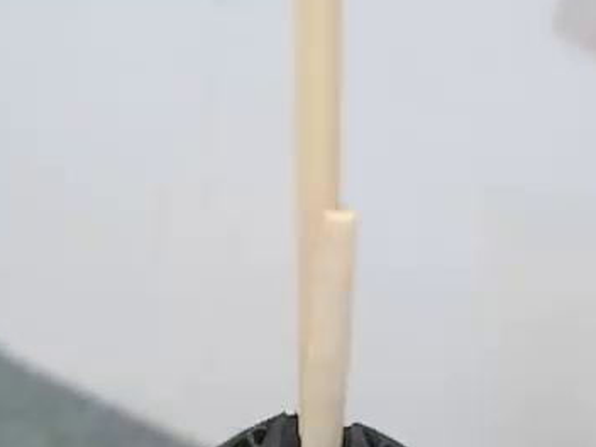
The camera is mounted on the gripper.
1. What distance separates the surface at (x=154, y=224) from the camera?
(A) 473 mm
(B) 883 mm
A
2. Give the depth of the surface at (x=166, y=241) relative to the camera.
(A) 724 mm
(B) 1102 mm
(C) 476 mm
C
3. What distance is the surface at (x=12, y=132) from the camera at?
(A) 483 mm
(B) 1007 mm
A
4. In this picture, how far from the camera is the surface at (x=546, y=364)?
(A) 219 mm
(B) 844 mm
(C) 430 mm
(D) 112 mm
C
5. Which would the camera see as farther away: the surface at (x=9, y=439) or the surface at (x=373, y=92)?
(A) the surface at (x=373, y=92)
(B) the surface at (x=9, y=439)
B
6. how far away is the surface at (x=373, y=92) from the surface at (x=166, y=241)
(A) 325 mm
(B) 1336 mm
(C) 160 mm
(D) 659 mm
C
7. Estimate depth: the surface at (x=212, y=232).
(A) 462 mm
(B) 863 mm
A
